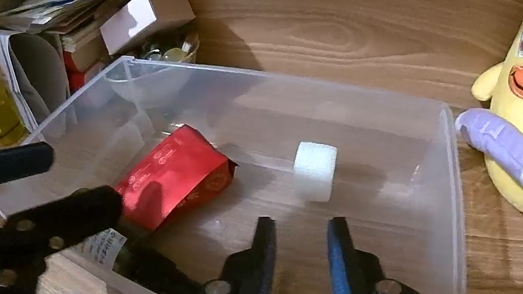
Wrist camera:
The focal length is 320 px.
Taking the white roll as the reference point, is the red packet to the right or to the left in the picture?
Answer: left
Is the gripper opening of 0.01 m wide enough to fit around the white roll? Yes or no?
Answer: no
